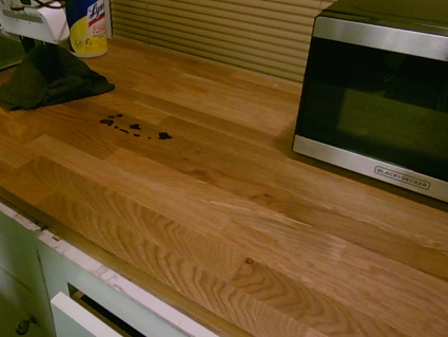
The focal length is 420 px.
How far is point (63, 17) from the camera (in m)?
0.81
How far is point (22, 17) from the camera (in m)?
0.85
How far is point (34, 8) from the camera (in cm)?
78.5
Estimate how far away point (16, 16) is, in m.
0.86
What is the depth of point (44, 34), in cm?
82.4
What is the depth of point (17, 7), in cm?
82.1
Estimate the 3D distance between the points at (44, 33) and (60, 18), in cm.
4.6
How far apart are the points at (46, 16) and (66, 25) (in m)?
0.05
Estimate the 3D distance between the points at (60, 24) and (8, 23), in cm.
16.2
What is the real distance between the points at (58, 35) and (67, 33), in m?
0.02
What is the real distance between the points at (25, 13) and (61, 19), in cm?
8.5
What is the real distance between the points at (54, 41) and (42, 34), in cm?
3.4
